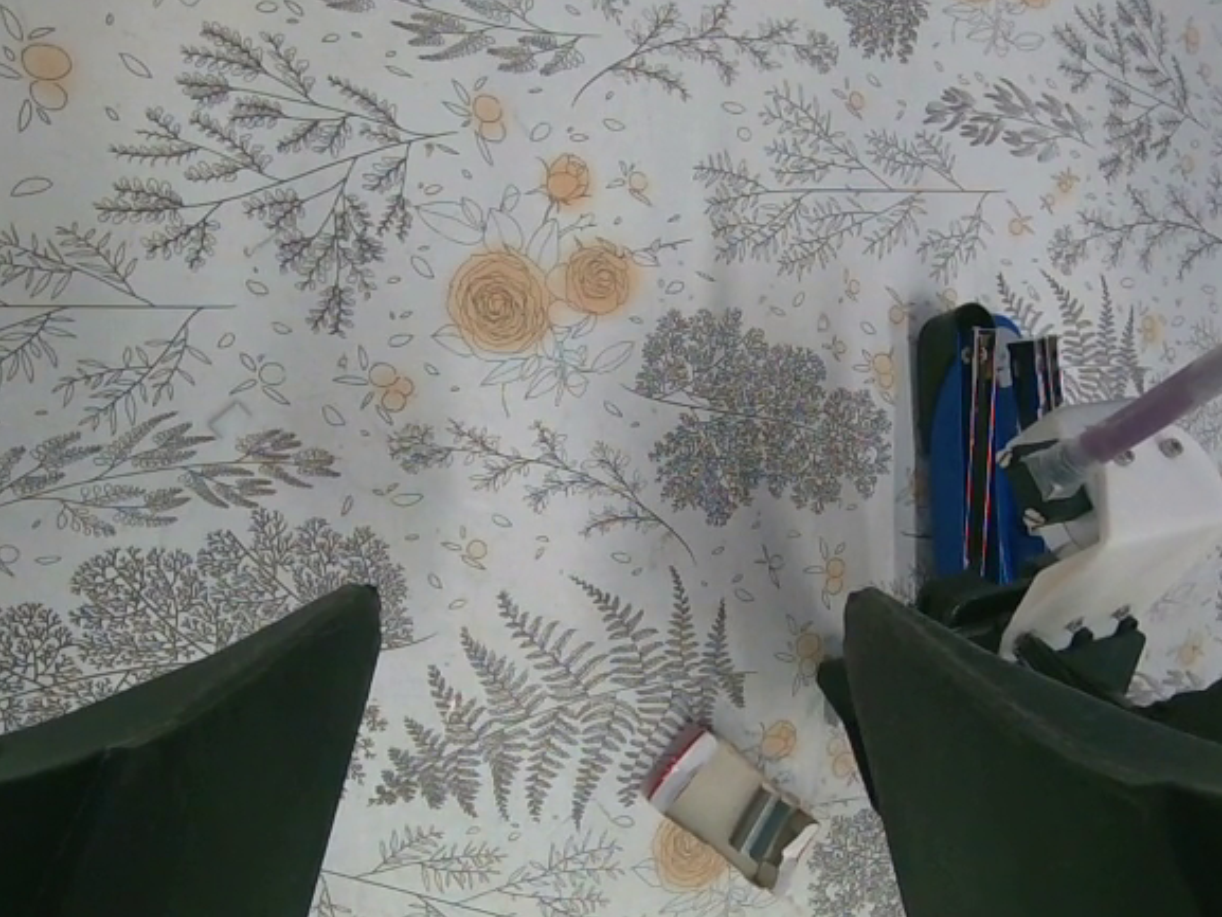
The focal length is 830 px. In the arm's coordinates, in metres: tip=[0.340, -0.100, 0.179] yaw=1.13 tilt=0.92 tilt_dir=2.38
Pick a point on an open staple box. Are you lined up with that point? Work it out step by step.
Open staple box: pixel (733, 805)
Going straight down, the gripper lands at: (437, 537)
Offset right in the image ~ 0.125 m
Offset up in the image ~ -0.118 m
Image right, in the arm's axes = (cos(yaw), sin(yaw)) = (cos(1.13), sin(1.13)) = (0.427, 0.904)
Image up, in the arm's axes = (-sin(yaw), cos(yaw)) = (-0.904, 0.427)
Move = offset right * image right + offset up * image up = 0.125 * (0.427, 0.904) + (-0.118) * (-0.904, 0.427) = (0.160, 0.063) m
Goal = tip + move = (0.340, -0.100) + (0.160, 0.063) = (0.500, -0.037) m
Length of the move = sqrt(0.160**2 + 0.063**2) = 0.172 m
Lined up (within 0.02 m)? 0.172 >= 0.02, so no
